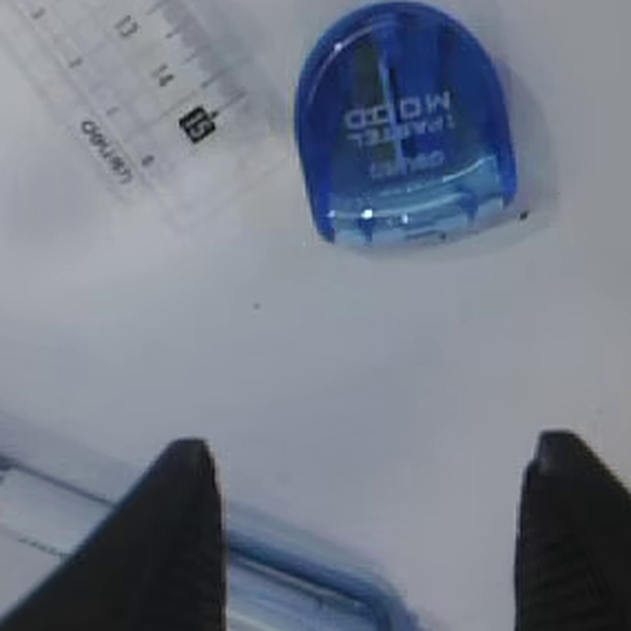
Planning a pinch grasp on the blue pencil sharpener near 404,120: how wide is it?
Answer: It measures about 1.4in.
